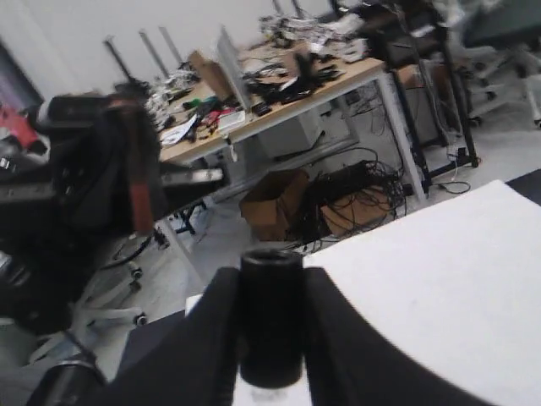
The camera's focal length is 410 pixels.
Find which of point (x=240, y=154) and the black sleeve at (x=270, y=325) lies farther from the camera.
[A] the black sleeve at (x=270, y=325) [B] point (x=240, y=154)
B
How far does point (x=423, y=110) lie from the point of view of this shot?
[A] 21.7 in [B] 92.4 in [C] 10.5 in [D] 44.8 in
B
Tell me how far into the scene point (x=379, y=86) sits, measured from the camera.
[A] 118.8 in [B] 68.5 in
B
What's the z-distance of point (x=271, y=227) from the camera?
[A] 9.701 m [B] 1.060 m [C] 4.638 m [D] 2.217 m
D
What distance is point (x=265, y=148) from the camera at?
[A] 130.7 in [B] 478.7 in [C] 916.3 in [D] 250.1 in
A
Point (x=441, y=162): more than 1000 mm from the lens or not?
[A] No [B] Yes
B
